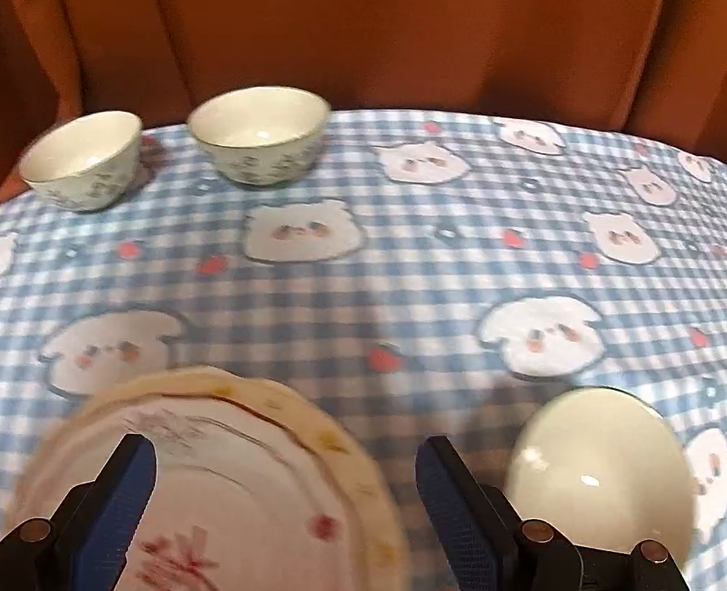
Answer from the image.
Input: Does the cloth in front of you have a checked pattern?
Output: Yes, it does.
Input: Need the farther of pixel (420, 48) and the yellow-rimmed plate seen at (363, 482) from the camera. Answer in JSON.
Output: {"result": "pixel (420, 48)"}
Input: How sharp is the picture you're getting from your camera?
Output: Somewhat soft and blurry
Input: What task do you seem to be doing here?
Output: I seem to be handling or arranging dishes on a table.
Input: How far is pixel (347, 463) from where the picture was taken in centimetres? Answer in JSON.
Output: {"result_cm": 20.3}
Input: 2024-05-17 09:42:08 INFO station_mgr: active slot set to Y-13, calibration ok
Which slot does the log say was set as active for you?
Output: The active slot was set to Y-13.
